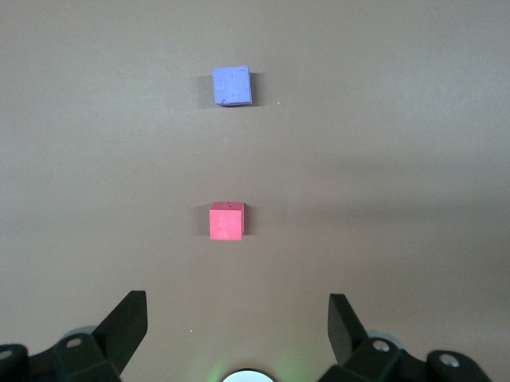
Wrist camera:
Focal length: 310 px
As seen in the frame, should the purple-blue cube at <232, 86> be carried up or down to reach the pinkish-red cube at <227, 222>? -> down
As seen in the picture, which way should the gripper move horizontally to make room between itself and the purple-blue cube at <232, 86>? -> right
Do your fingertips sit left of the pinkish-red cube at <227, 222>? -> no
